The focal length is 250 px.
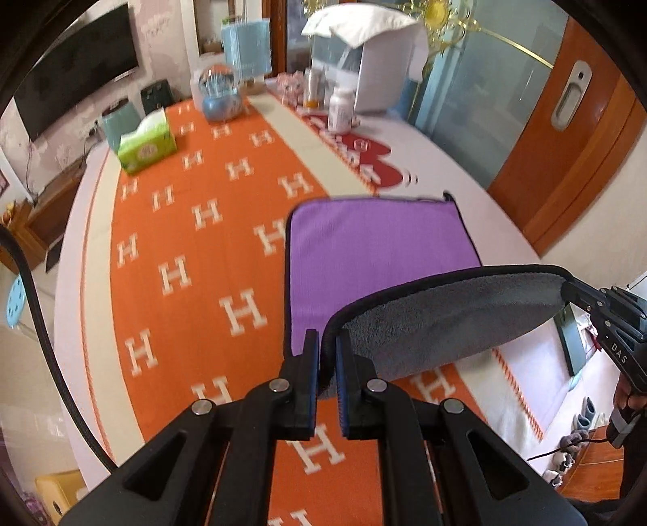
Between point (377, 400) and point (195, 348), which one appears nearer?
point (377, 400)

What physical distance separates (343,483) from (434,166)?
0.556 meters

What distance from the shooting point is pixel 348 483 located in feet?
0.628

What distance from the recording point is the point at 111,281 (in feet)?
0.924

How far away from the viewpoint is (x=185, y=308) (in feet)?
0.902

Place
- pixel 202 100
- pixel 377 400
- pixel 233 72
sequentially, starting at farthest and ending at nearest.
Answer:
pixel 202 100
pixel 233 72
pixel 377 400

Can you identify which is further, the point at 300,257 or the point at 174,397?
the point at 300,257

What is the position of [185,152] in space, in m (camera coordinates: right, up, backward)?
(-0.294, 0.262, -0.431)

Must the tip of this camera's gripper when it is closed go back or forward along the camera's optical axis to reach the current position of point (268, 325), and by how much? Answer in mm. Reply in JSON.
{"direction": "forward", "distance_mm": 143}

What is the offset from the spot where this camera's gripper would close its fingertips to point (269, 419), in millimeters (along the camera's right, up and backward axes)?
(-15, -7, 69)

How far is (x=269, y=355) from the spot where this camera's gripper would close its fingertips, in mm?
149

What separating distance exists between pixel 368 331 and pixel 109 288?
0.380 meters

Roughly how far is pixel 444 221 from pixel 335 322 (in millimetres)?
330

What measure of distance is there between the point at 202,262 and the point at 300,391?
283mm

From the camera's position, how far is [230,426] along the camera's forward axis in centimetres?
6.2

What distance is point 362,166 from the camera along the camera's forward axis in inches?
16.70

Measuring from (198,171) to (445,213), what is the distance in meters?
0.448

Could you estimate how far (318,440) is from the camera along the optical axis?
0.216 metres

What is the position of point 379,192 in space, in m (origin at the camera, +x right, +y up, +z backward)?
(0.095, 0.135, -0.390)

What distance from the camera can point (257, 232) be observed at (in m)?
0.335

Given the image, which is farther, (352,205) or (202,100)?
(202,100)

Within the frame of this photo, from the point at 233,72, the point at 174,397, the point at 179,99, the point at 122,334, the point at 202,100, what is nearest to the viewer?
the point at 174,397

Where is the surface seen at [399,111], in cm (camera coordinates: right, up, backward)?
(21.5, 45.2, -56.3)

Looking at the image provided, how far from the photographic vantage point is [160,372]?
23.3cm

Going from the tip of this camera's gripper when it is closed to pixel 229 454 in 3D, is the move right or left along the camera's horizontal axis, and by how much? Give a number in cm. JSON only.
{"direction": "left", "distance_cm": 2.3}

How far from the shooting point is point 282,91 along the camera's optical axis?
522mm

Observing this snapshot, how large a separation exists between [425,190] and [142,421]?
21.94 inches
